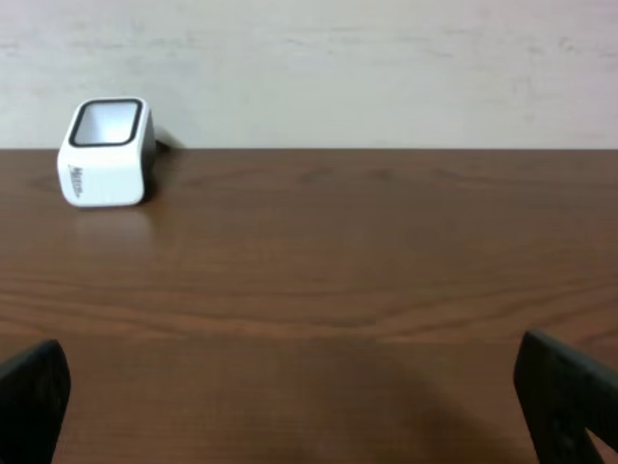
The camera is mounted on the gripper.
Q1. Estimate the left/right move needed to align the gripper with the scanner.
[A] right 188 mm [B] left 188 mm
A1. B

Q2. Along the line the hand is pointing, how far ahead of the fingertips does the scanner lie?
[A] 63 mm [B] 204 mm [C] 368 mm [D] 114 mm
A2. C

